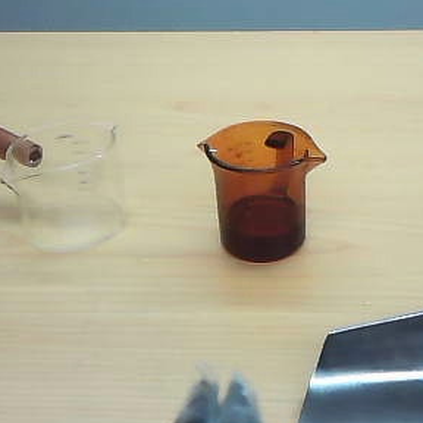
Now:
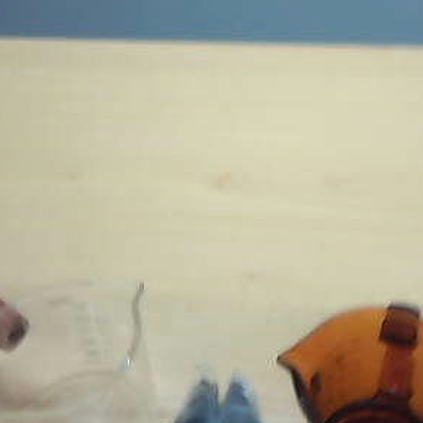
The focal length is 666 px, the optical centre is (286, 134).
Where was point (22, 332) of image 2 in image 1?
[39, 155]
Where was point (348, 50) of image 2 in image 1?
[286, 32]
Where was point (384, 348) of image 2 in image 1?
[269, 149]
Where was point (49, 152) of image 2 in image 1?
[52, 93]
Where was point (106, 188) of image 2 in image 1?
[95, 111]
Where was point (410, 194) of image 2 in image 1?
[317, 109]
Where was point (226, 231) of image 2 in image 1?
[181, 130]
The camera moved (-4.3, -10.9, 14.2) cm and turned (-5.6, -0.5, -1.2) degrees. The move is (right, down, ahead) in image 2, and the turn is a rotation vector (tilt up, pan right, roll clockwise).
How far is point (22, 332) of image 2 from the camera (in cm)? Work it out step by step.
Match in image 1: (39, 155)
Lens distortion: small
Without the rotation = (39, 155) rotated by (5.6, 0.5, 1.2) degrees = (45, 85)
Parallax in y = 85 − 332 = -247 px
Pixels from centre = 85 − 134 = -49 px
Depth = (focal length × move down − pixels from centre × move ahead) / parallax = (666 × (-10.9) − (-49) × 14.2) / (-247) = (-7259.4 − (-695.8)) / (-247) = -6563.6 / (-247) = 26.6 cm
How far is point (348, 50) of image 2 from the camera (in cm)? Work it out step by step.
Match in image 1: (286, 32)
Lens distortion: small
Without the rotation = (286, 32) rotated by (5.6, 0.5, 1.2) degrees = (295, -36)
Parallax in y = -36 − 50 = -86 px
Pixels from centre = -36 − 134 = -170 px
Depth = (focal length × move down − pixels from centre × move ahead) / parallax = (666 × (-10.9) − (-170) × 14.2) / (-86) = (-7259.4 − (-2414)) / (-86) = -4845.4 / (-86) = 56.3 cm
